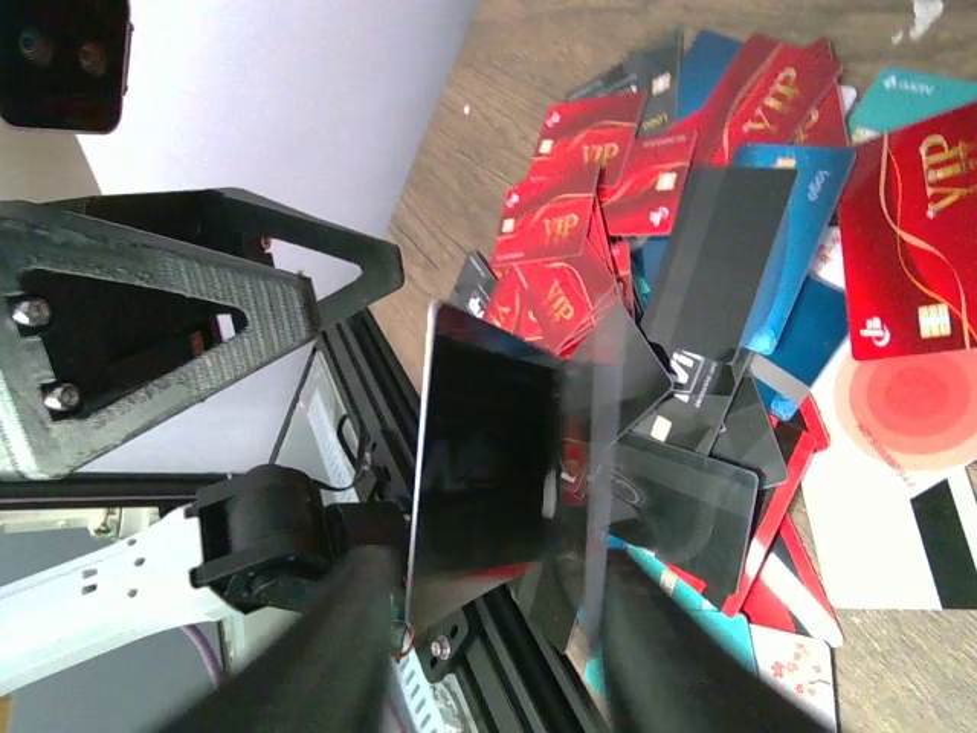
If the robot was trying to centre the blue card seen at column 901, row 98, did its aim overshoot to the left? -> yes
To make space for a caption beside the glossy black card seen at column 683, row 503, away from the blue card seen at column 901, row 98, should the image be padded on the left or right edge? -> left
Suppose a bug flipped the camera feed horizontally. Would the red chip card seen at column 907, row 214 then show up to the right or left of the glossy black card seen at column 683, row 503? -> left
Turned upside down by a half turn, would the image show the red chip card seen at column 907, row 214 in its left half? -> yes
